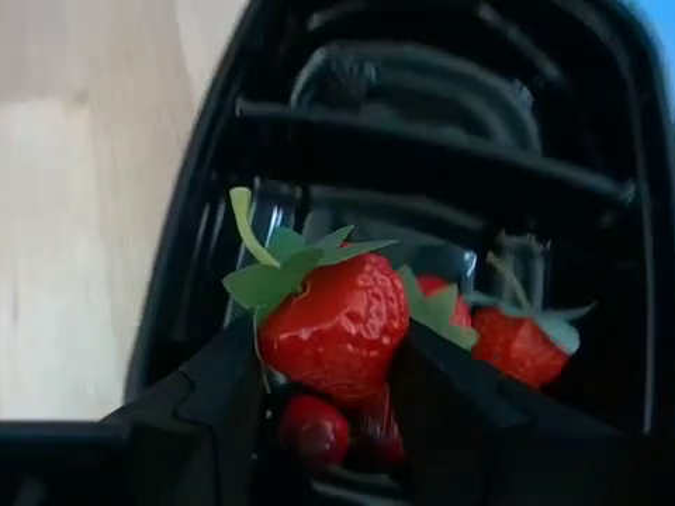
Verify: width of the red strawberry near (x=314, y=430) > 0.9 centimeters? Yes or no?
Yes.
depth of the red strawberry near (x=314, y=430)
It's 5.3 inches away.
